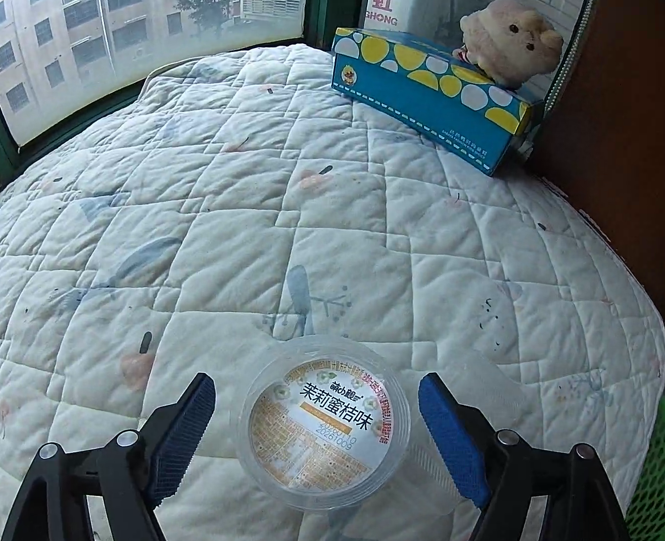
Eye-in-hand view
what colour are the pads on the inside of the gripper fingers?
dark blue

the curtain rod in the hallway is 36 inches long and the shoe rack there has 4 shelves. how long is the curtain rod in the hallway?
the curtain rod in the hallway is 36 inches long.

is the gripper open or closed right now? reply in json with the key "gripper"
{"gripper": "open"}

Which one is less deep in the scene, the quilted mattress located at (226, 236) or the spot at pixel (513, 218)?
That would be the quilted mattress located at (226, 236).

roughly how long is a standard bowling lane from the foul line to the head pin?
it's about 60 feet, or roughly 18.3 metres, from the foul line to the head pin.

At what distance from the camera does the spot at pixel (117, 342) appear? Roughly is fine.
The depth is 14 centimeters.

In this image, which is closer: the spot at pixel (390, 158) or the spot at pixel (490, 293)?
That's the spot at pixel (490, 293).

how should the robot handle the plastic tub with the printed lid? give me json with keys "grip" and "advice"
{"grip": "gentle", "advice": "hold it by the sides, keep it level and don't squeeze hard enough to crush the plastic"}

